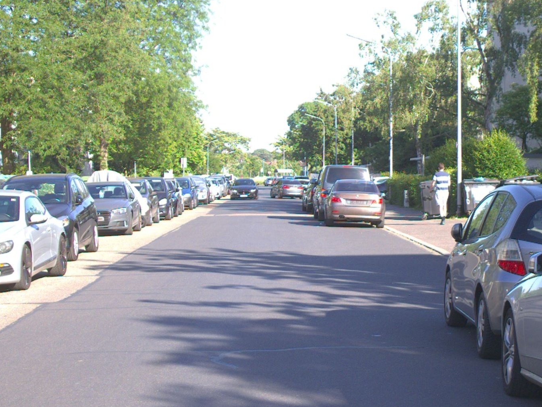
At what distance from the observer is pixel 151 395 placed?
31.8ft

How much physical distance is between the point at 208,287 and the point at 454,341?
20.2ft

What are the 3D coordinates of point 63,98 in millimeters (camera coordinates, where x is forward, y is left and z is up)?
(65408, 9864, 4977)

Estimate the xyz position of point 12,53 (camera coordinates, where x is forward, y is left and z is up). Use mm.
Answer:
(58604, 11048, 6359)

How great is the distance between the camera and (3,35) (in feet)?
192

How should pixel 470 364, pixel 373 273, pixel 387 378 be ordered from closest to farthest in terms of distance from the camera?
pixel 387 378 < pixel 470 364 < pixel 373 273

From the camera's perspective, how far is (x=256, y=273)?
71.3 feet

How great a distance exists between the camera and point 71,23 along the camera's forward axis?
64.3m

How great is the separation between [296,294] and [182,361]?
21.4 feet

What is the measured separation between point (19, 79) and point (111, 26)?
6145mm

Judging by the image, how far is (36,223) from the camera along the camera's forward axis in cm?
1922

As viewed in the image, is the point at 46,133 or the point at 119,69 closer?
the point at 46,133

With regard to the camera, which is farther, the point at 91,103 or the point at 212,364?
the point at 91,103

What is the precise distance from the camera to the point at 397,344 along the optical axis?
12.8 meters

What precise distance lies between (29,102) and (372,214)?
24120 millimetres

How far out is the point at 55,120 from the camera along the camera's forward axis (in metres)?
61.8

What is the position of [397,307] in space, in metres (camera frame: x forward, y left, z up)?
(16.50, -1.52, -1.24)

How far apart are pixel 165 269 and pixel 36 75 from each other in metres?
39.4

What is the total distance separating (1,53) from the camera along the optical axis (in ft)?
200

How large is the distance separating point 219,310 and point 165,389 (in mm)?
5790

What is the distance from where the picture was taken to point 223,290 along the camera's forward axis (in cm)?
1839

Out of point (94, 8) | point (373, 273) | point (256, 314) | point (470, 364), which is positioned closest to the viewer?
point (470, 364)

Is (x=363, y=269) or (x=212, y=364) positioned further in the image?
(x=363, y=269)
